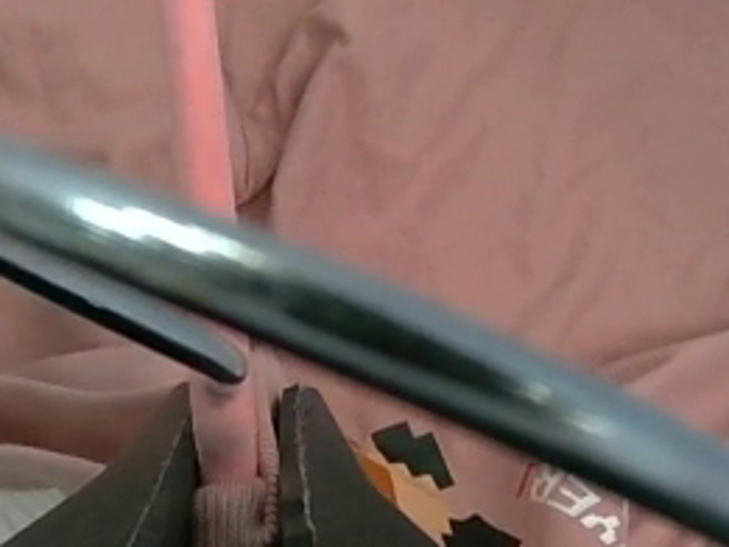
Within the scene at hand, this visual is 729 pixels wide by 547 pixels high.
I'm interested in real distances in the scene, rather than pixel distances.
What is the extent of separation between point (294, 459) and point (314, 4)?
1.104 ft

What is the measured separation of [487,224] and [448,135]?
0.037m

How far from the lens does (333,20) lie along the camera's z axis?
1.386 ft

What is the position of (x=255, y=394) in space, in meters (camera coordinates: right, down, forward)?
(-0.012, 0.014, 0.122)

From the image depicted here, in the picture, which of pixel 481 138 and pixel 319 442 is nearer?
pixel 319 442

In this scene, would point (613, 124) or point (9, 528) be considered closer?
point (9, 528)

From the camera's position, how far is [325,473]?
0.355 ft

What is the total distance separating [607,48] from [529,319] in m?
0.113

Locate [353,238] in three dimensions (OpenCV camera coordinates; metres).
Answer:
(-0.005, -0.013, 0.408)

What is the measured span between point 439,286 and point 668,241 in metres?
0.090

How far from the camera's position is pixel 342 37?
1.386 ft

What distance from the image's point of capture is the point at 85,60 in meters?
0.408

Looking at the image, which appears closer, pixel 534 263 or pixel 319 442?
pixel 319 442

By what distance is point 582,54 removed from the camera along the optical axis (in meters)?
0.434

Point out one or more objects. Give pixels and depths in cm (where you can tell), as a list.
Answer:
- metal hook (350, 330)
- shirt (713, 79): 43.8 cm

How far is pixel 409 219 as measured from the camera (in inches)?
16.23

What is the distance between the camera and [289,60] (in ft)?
1.370

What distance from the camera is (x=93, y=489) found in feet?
0.335
